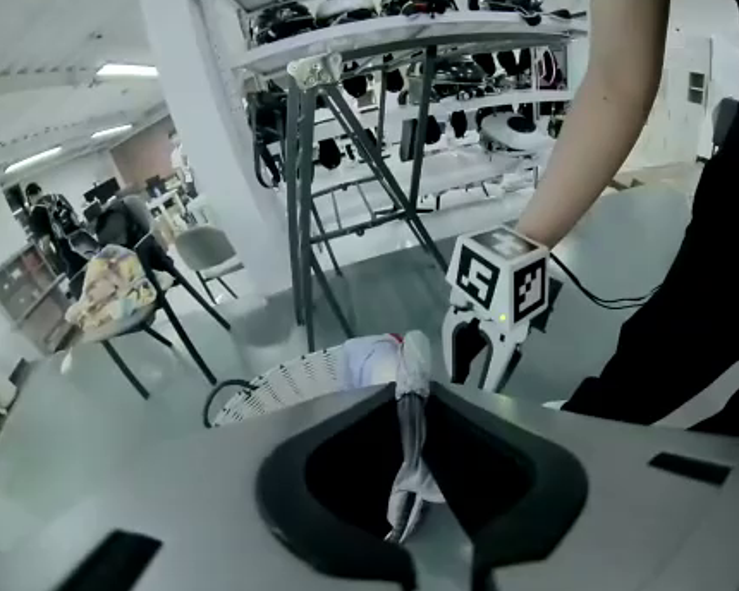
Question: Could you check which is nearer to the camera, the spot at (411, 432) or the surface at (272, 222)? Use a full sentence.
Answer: Looking at the spot at (411, 432) and the surface at (272, 222), the camera sits closer to the spot at (411, 432).

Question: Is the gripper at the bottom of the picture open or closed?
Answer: Closed, on some fabric.

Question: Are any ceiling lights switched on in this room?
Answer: Yes, they are on.

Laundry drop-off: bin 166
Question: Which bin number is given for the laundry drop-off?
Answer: The laundry drop-off is bin 166.

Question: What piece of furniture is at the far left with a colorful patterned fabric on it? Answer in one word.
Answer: Chair

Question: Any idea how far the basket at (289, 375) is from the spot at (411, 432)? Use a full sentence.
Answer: The Euclidean distance from the basket at (289, 375) to the spot at (411, 432) measures 18.7 in.

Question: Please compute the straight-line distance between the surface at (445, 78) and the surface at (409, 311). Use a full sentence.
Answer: The surface at (409, 311) lies at a distance from the surface at (445, 78) of about 44.7 in.

